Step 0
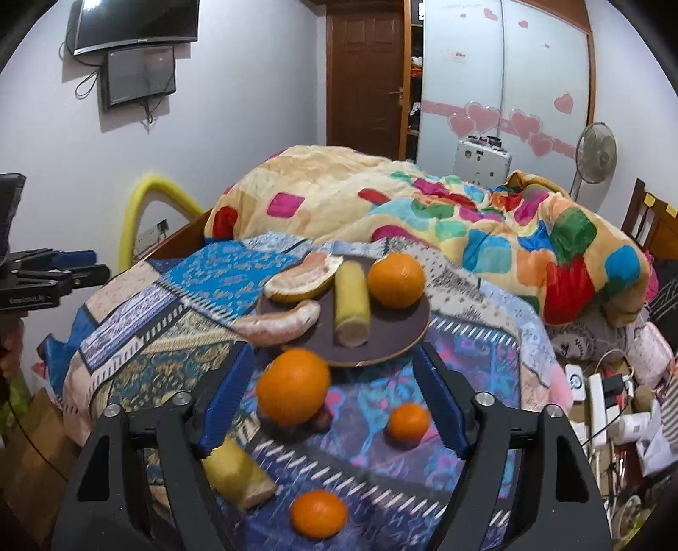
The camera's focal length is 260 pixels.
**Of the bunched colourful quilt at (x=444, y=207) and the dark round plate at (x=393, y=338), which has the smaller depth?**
the dark round plate

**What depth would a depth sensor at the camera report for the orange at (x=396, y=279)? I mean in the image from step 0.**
0.273 m

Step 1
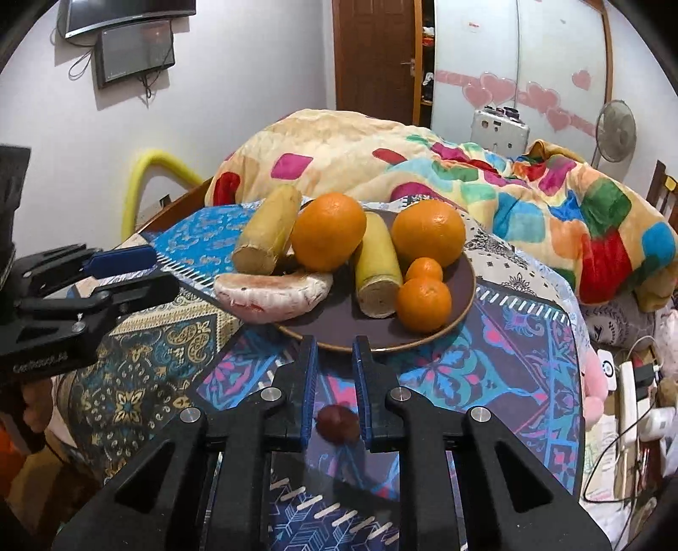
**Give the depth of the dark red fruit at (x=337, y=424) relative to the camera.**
0.124 m

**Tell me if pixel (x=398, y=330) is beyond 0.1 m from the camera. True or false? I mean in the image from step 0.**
true

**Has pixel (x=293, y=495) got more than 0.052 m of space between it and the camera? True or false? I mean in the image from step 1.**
true

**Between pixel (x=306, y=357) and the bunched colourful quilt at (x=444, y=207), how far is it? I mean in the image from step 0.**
0.624 m

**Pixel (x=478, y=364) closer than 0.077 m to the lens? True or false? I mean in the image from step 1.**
false

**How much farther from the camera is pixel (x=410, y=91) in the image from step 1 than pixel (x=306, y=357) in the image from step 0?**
1.685 m

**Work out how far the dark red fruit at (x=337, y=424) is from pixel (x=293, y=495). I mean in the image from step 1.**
0.049 m

